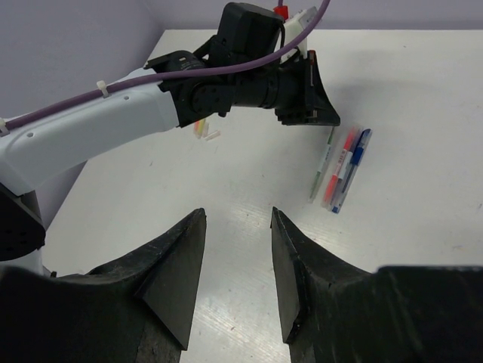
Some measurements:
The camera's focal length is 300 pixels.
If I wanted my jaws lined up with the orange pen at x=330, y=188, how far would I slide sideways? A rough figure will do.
right by 14 centimeters

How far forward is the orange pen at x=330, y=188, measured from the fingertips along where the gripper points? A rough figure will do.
around 21 centimeters

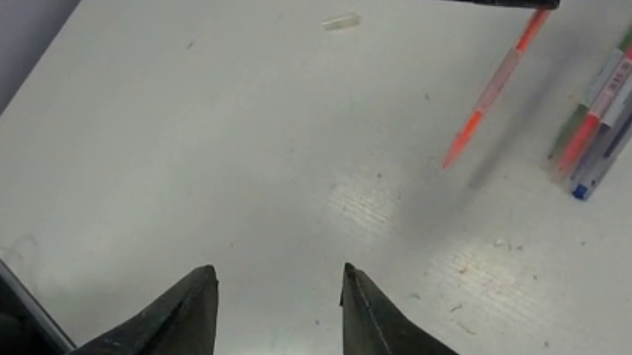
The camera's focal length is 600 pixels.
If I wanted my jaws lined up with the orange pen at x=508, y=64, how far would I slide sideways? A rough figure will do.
right by 17 centimeters

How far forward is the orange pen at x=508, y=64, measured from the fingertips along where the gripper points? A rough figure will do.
around 30 centimeters

